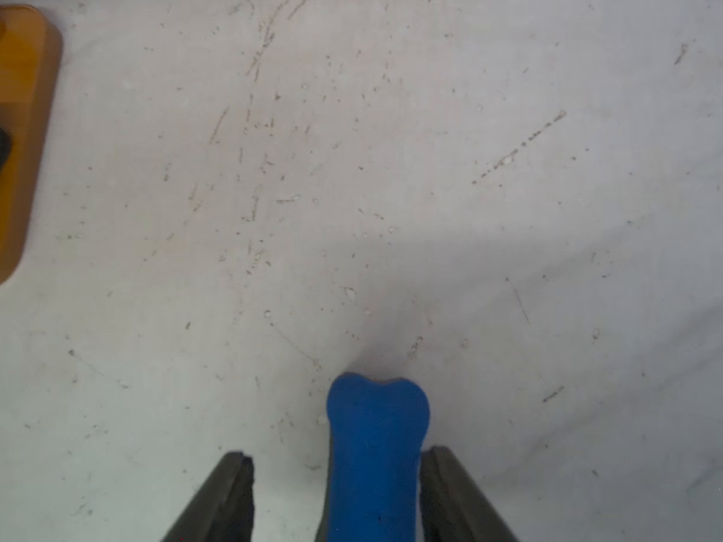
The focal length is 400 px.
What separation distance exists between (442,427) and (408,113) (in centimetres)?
12.9

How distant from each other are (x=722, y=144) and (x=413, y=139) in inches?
5.35

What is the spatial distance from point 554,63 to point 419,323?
0.439 feet

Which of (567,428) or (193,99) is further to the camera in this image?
(193,99)

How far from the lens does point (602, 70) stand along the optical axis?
0.625 ft

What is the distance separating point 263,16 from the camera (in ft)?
0.637

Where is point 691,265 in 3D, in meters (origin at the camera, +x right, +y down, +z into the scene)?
(0.136, -0.003, 0.175)

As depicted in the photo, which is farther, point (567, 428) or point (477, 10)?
point (477, 10)

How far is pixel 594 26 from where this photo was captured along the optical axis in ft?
0.638

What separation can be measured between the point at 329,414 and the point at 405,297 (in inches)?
2.18

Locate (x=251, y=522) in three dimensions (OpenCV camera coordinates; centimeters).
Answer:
(-2.5, 5.3, 9.1)

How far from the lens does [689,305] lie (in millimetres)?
172

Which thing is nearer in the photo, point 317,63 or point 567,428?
point 567,428

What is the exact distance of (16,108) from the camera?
0.174 m

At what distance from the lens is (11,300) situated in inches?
6.59

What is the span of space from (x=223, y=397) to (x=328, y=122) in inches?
4.87

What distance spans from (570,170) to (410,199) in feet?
0.237

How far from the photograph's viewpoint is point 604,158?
183 millimetres

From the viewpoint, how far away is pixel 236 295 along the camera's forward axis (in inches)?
6.67

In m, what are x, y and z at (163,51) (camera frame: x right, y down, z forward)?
(-0.102, -0.105, 0.190)

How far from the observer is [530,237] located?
17.6 cm
